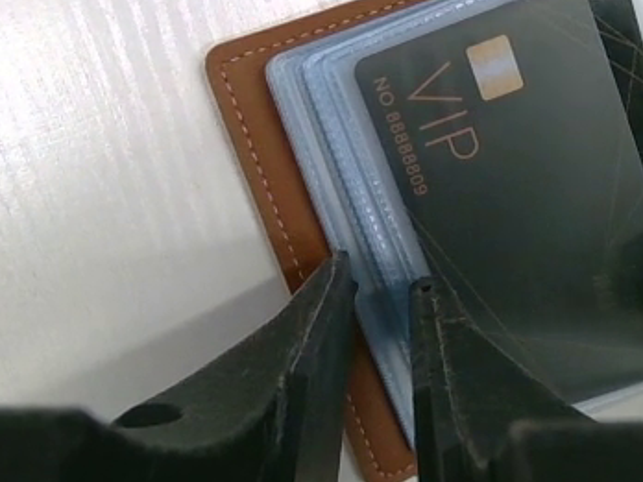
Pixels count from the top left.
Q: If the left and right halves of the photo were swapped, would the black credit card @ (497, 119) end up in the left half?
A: yes
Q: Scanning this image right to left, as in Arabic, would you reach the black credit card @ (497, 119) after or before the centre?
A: before
